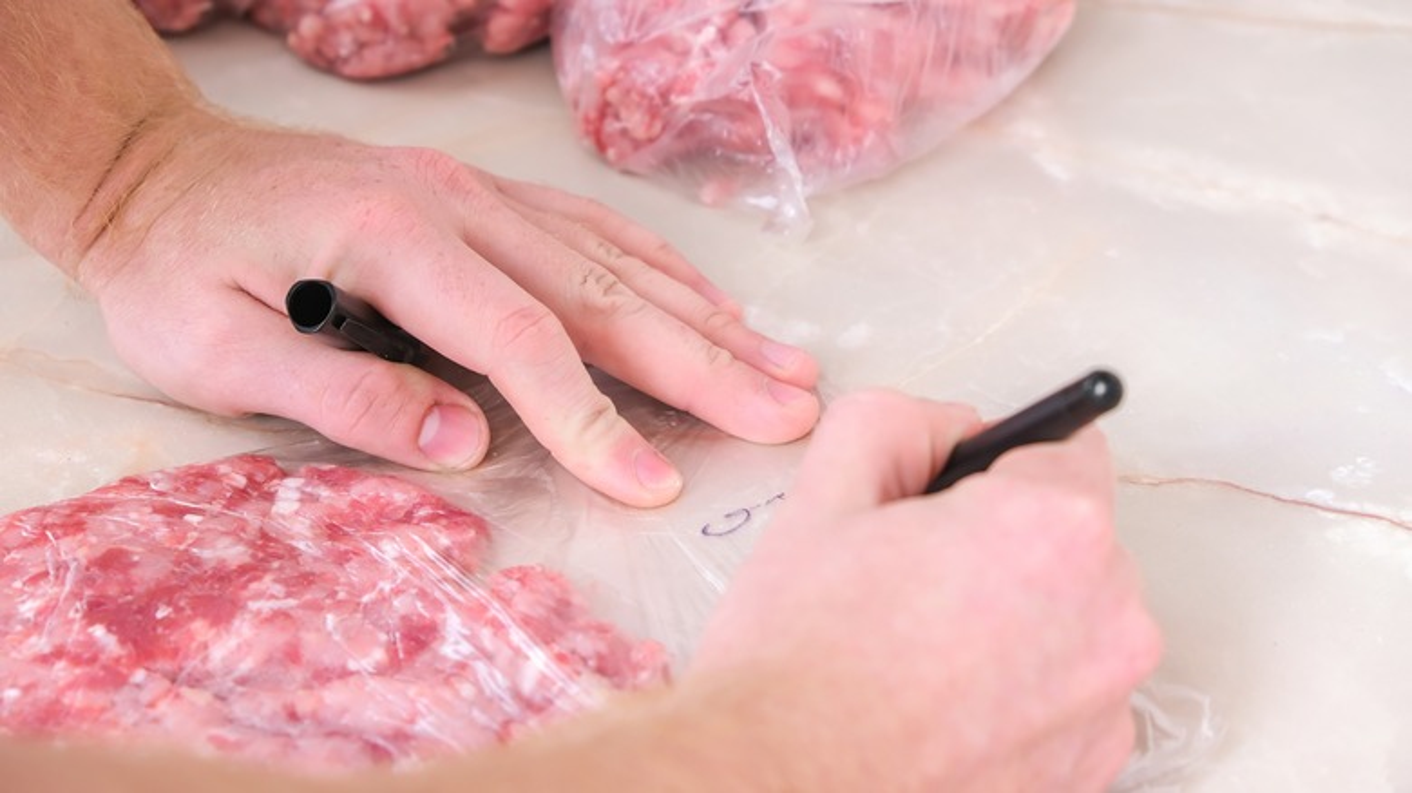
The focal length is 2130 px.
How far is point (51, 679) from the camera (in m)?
0.552
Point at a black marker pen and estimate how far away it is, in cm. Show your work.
Location: (1034, 426)
Endpoints: (927, 486), (1121, 381)
Size in the image = √((1121 - 927)² + (486 - 381)²) = 221 px
True size ≈ 5.3 cm
Depth = focal length · true size / size in the image = 2130 · 5.3 / 221 = 51.1 cm
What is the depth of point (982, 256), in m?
0.728
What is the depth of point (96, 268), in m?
0.691
